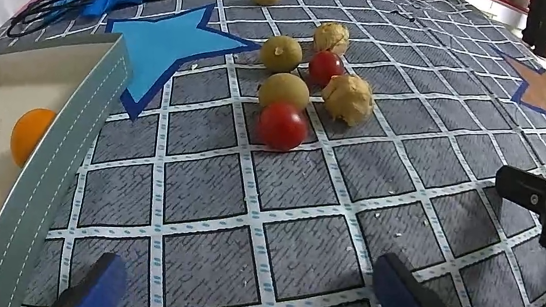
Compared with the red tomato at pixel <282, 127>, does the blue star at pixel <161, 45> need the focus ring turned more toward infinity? yes
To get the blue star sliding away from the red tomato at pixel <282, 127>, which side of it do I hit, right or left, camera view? right
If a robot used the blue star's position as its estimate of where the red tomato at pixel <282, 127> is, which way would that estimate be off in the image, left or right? left
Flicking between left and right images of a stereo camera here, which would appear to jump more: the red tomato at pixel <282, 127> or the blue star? the red tomato
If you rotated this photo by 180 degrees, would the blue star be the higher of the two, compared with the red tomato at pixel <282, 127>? no
